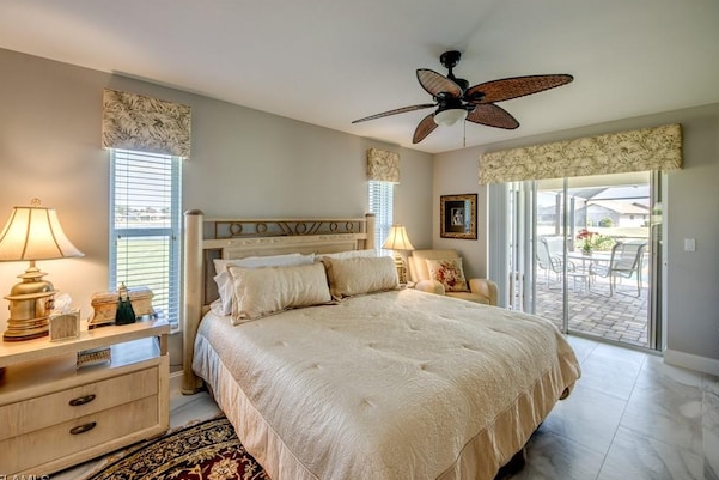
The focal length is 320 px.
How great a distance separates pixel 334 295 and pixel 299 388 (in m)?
1.46

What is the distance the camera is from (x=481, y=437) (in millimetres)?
1443

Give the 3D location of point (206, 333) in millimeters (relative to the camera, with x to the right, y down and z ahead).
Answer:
(-1133, 689, 2331)

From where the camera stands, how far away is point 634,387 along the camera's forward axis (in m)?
2.79

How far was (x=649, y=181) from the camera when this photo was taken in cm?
352

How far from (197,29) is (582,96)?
2.99 metres

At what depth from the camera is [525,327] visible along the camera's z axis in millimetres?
2115

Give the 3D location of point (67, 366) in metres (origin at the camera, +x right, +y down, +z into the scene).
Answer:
(-1.71, 0.74, 1.83)

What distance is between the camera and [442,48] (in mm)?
2002

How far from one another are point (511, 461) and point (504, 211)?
10.5 ft

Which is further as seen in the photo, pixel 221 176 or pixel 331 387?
pixel 221 176

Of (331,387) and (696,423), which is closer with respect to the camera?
(331,387)

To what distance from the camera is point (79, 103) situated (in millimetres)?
2193

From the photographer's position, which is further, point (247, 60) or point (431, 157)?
point (431, 157)

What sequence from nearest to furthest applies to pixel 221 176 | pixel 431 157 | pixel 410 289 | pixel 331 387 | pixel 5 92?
1. pixel 331 387
2. pixel 5 92
3. pixel 221 176
4. pixel 410 289
5. pixel 431 157

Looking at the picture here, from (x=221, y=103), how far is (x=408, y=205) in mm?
2764

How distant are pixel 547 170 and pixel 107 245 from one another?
4444 mm

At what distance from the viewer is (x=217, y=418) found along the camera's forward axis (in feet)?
7.22

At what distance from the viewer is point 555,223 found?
13.8 ft

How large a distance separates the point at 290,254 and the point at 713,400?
3.68 metres

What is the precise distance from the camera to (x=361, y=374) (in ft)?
4.80

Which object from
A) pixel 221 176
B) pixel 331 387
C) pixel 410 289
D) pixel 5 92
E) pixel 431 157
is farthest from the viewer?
pixel 431 157

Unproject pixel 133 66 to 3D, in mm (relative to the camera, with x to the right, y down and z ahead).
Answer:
(-1594, -1221, 2208)
